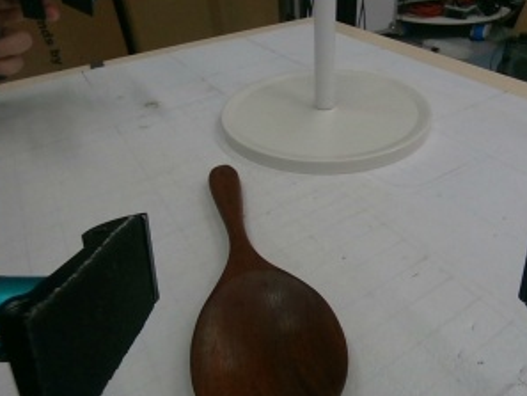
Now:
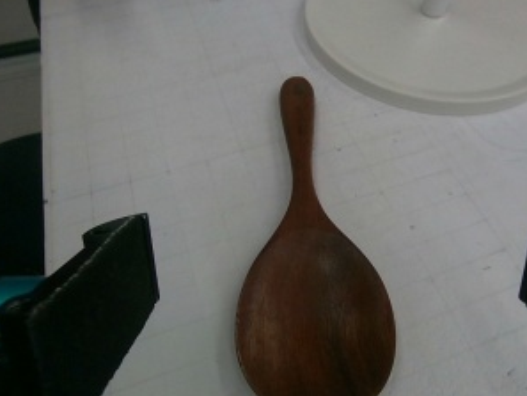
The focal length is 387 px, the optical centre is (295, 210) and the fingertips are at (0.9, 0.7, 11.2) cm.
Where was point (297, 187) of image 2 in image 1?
[234, 242]
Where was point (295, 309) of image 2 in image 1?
[248, 343]
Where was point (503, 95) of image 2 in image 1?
[392, 148]
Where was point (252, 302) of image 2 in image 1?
[205, 345]
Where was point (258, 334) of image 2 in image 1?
[214, 372]
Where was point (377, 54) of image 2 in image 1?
[286, 139]
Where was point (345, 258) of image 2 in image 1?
[287, 289]
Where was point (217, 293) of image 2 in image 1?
[169, 351]
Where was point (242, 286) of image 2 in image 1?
[192, 337]
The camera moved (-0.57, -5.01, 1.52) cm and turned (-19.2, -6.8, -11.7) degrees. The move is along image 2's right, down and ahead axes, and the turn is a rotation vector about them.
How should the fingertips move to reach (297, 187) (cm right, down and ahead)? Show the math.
Same point in image 1: (234, 242)
Lens distortion: small
Corrected for the turn = (234, 242) rotated by (19.2, 6.8, 11.7) degrees = (288, 102)
Shift in y = 102 − 187 = -85 px
Pixels from centre = 102 − 210 = -108 px
Depth = (focal length × move down − pixels from centre × move ahead) / shift = (387 × (-5.01) − (-108) × 1.52) / (-85) = (-1938.87 − (-164.16)) / (-85) = -1774.71 / (-85) = 20.9 cm
Right of the camera = (x − centre x) × depth / focal length = (297 − 295) × 20.9 / 387 = 0.1 cm
Down from the camera = (y − centre y) × depth / focal length = (187 − 210) × 20.9 / 387 = -1.2 cm
From the fingertips = (right, down, depth) − fingertips = (0.1, -1.2, 20.9) − (0.9, 0.7, 11.2) = (-0.8, -1.9, 9.7) cm
Between the fingers? no
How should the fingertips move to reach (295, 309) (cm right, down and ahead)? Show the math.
Same point in image 1: (248, 343)
Lens distortion: small
Corrected for the turn = (248, 343) rotated by (19.2, 6.8, 11.7) degrees = (284, 202)
Shift in y = 202 − 309 = -107 px
Pixels from centre = 202 − 210 = -8 px
Depth = (focal length × move down − pixels from centre × move ahead) / shift = (387 × (-5.01) − (-8) × 1.52) / (-107) = (-1938.87 − (-12.16)) / (-107) = -1926.71 / (-107) = 18.0 cm
Right of the camera = (x − centre x) × depth / focal length = (295 − 295) × 18.0 / 387 = 0.0 cm
Down from the camera = (y − centre y) × depth / focal length = (309 − 210) × 18.0 / 387 = 4.6 cm
From the fingertips = (right, down, depth) − fingertips = (0.0, 4.6, 18.0) − (0.9, 0.7, 11.2) = (-0.9, 3.9, 6.8) cm
Between the fingers? no
